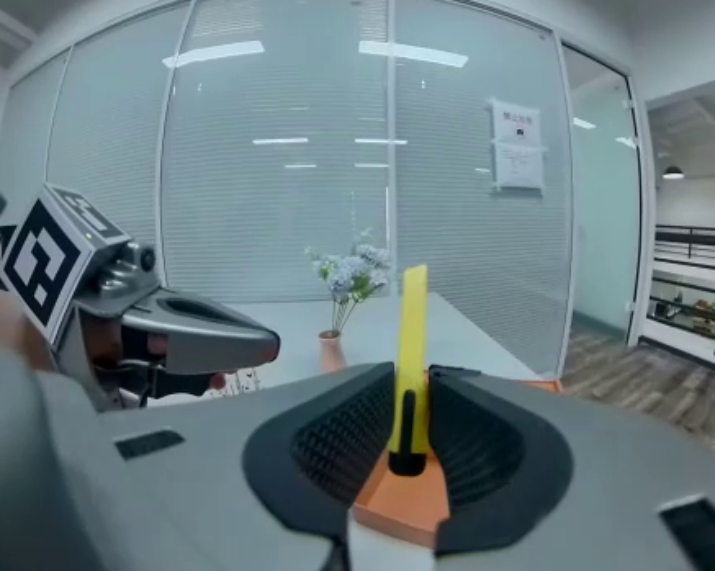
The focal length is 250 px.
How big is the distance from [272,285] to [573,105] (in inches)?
83.98

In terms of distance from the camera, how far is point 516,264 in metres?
1.129

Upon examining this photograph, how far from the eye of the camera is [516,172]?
997 mm

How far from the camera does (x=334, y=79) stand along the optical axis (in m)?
0.890

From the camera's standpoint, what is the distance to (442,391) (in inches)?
3.94

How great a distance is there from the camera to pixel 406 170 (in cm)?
100.6

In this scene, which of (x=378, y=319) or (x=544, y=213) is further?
(x=544, y=213)

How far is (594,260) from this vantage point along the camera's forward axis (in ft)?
4.136

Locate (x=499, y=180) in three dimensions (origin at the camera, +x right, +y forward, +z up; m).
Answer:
(0.697, 1.010, 0.511)

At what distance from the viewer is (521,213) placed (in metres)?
1.059

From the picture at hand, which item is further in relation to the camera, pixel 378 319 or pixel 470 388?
pixel 378 319

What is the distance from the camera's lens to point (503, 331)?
4.024 feet

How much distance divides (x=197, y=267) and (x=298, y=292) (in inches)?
19.64

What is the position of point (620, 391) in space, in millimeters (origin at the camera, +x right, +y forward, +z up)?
(1635, 1017, -799)

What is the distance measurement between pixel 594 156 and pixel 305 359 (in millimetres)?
2072

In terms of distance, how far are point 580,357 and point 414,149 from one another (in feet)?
6.665

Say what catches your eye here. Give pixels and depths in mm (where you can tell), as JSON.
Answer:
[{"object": "knife", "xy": [414, 336], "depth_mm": 125}, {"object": "box", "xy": [406, 499]}]

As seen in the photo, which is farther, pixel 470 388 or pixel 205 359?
pixel 205 359
